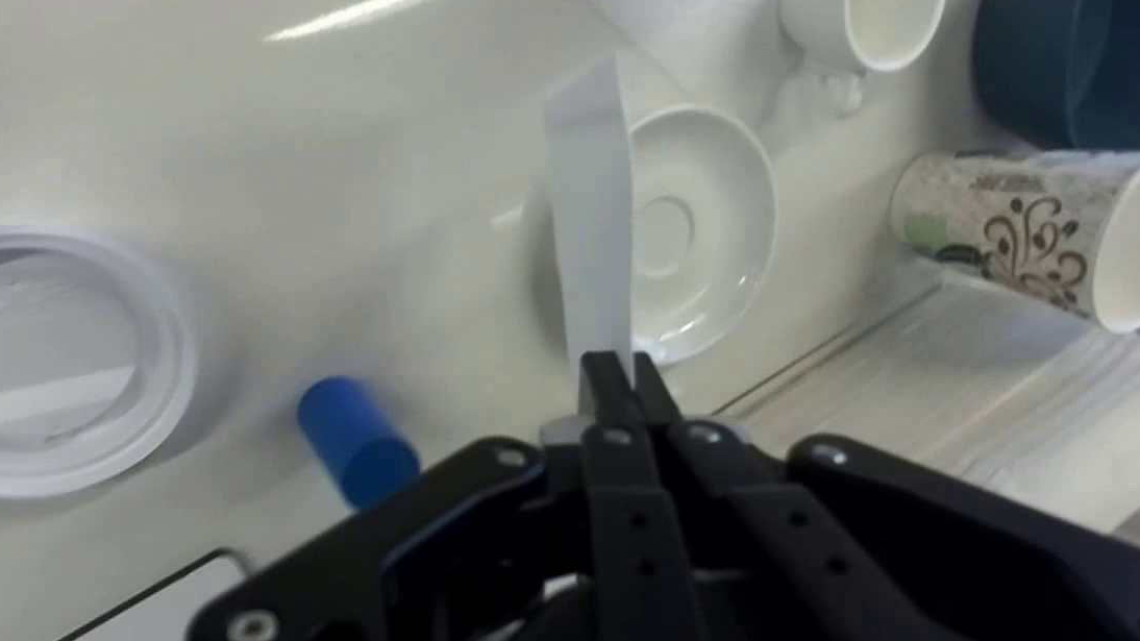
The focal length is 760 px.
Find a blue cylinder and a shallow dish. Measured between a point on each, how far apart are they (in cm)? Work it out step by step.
Blue cylinder: pixel (354, 438), depth: about 26.4 cm
Shallow dish: pixel (29, 330), depth: about 25.1 cm
Gap in the image plane: about 11.1 cm
Depth gap = 26.4 - 25.1 = 1.3 cm
Distance = sqrt(gap in the image plane^2 + depth gap^2) = sqrt(11.1^2 + 1.3^2) = 11.2 cm
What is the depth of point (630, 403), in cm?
14.1
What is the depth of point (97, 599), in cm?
29.4
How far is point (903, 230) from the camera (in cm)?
42.6
